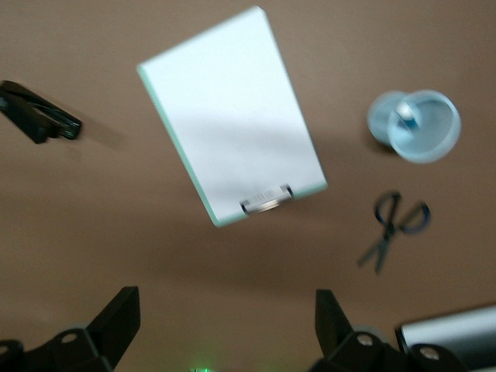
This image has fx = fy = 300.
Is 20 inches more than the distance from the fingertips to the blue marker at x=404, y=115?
Yes
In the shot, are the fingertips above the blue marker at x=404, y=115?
No
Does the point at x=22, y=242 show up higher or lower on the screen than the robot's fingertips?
Higher
